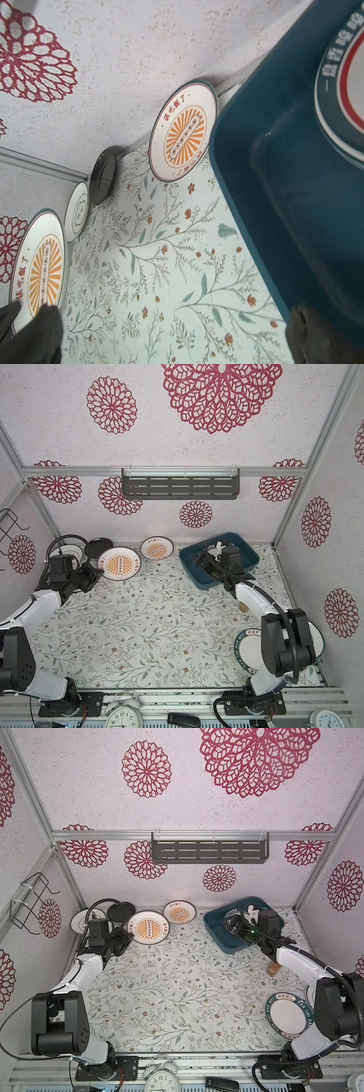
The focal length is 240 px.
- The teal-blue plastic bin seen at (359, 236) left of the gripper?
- No
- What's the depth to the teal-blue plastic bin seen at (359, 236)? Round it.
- 21 cm from the camera.
